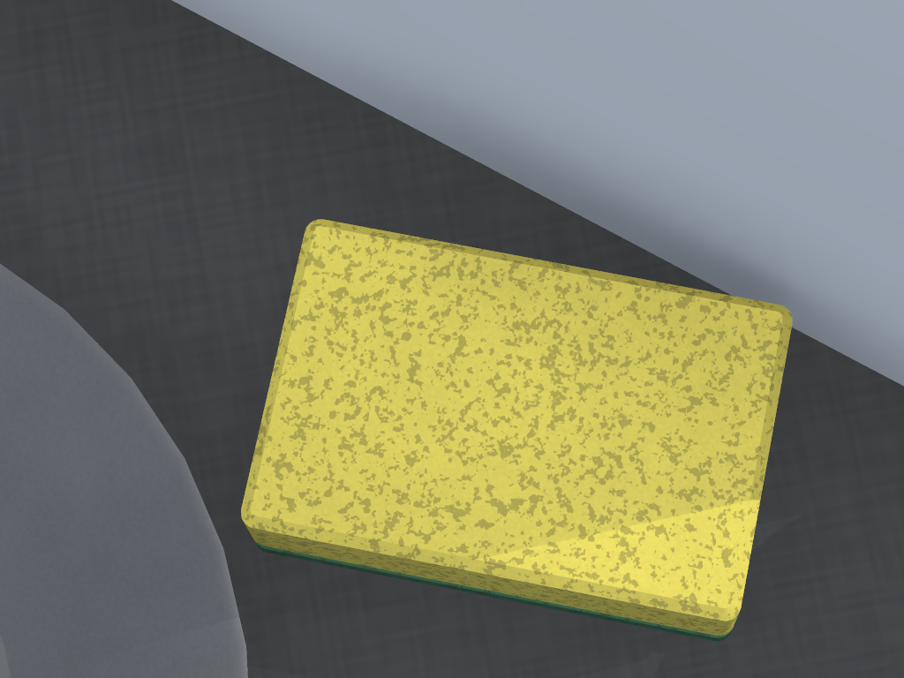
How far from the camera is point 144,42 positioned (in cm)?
55.3

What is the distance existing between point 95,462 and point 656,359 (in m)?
0.108

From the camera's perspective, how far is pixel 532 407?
0.502m

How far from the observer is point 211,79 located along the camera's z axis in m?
0.550

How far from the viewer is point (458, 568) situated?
497 mm

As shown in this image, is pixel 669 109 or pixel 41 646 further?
pixel 41 646

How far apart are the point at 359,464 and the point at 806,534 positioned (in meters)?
0.090

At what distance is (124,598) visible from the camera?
50.9cm

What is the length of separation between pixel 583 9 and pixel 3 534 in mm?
165

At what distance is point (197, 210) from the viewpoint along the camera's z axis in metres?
0.543

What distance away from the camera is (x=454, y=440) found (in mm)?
501

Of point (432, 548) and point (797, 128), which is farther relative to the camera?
point (432, 548)

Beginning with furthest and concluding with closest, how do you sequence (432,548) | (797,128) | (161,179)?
(161,179) → (432,548) → (797,128)

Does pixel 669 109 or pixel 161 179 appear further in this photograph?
pixel 161 179

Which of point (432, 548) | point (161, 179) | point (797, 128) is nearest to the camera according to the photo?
point (797, 128)

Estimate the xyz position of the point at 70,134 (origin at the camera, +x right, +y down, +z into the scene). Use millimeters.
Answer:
(-78, -42, 548)

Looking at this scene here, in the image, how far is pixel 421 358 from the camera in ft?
1.656

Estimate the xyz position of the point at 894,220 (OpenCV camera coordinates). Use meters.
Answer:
(0.073, -0.020, 0.447)

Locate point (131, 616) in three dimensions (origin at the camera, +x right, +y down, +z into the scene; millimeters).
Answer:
(-60, 52, 508)

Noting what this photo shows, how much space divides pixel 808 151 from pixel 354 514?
0.115 m

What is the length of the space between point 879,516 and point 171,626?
0.452 ft

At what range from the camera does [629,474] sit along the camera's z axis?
49.8cm

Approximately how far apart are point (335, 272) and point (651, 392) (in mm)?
64
